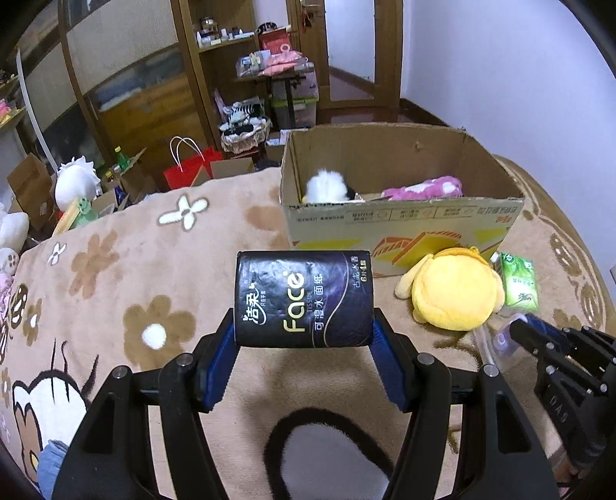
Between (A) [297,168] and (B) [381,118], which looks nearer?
(A) [297,168]

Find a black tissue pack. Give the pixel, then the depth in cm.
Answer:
(304, 298), 9.8 cm

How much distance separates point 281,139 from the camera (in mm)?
1132

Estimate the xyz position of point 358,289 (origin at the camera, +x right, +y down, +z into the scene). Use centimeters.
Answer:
(2.3, 1.7, 10.0)

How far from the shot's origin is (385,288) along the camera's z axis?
0.239 meters

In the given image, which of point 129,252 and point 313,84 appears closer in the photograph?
point 129,252

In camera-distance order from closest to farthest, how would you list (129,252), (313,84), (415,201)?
(415,201)
(129,252)
(313,84)

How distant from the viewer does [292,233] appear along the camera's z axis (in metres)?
0.188

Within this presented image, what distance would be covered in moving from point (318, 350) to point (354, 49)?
205.9cm

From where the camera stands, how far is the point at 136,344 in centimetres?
21.3

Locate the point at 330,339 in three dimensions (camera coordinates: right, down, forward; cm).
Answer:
(1.1, 3.7, 9.5)

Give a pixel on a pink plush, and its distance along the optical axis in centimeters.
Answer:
[424, 189], 26.0 centimeters

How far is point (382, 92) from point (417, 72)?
0.382 meters

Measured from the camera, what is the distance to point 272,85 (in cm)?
119.3

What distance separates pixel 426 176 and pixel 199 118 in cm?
121.0

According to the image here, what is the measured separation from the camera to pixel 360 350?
7.99 inches

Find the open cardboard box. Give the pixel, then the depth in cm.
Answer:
(400, 223), 17.9 cm

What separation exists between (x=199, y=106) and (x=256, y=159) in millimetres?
435

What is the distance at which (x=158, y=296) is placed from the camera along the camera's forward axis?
10.09 inches

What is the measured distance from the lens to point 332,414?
0.552ft

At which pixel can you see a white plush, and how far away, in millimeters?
(327, 187), 270 millimeters

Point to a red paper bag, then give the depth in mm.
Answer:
(193, 173), 736 mm

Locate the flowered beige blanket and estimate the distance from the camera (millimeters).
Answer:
[116, 269], 290 millimeters
